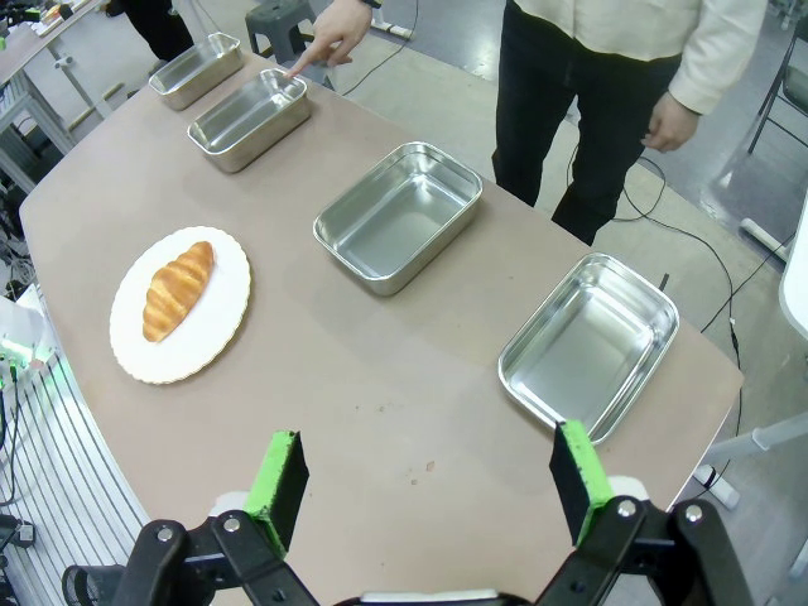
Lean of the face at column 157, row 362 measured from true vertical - 82°
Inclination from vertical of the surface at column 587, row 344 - 89°
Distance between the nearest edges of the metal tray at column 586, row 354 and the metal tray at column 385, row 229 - 12.7 centimetres
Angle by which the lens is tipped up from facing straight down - 27°
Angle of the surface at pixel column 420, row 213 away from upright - 87°
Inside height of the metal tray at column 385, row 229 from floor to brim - 5.3 centimetres
